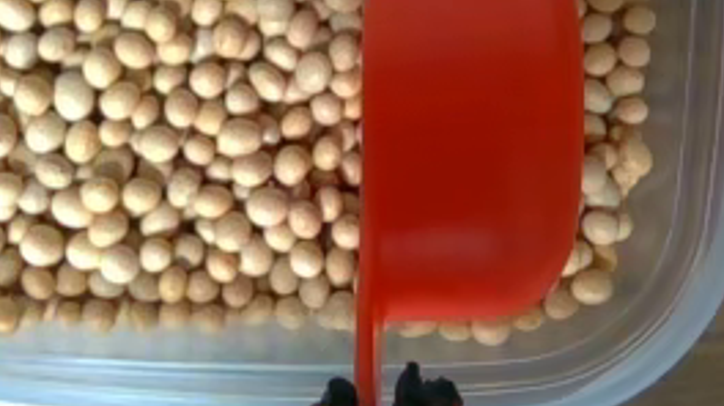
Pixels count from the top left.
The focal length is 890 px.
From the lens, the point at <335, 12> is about 15.7 cm away.
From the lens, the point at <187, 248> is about 16.2 cm away.
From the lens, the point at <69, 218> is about 15.7 cm away.
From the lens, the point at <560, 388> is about 15.7 cm away.
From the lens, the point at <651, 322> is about 15.6 cm away.
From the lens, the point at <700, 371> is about 23.5 cm away.
